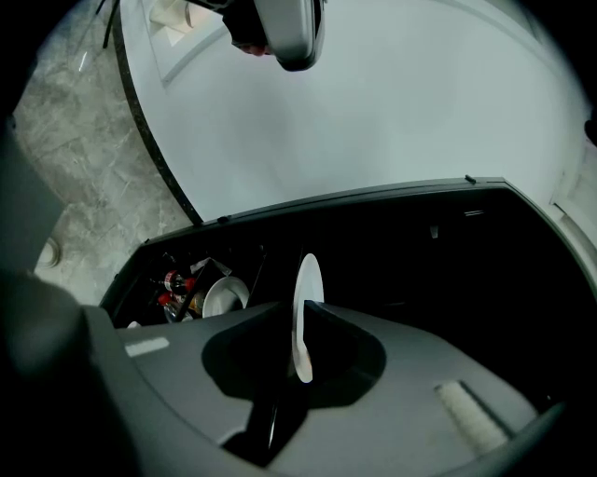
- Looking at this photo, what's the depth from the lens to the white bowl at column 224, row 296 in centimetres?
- Approximately 26 centimeters.
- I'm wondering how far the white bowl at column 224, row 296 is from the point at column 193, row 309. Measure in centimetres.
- I'd say 12 centimeters.
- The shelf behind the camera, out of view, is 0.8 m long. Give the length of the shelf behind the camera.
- 0.8 m
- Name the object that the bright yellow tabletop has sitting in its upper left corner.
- The tabletop is white, not yellow, and a pale box-like container sits in that corner.
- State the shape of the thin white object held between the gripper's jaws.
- Round and flat, seen nearly edge-on
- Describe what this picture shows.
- A gripper holds a thin white dish upright over a dark open bin with assorted items at its left end, beside a white surface and a gray marbled floor.
